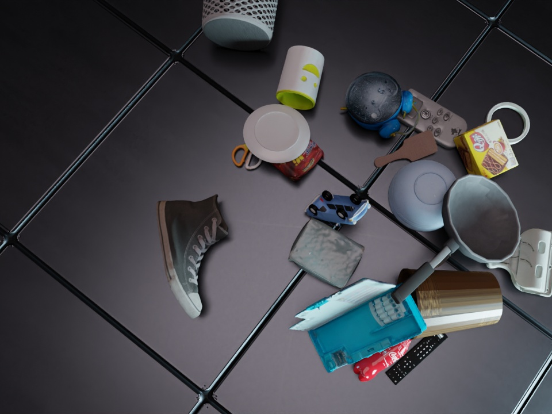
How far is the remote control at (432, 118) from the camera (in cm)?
112.4
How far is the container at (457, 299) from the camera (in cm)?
100.1
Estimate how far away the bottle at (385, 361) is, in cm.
101.5
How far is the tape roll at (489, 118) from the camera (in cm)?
113.3
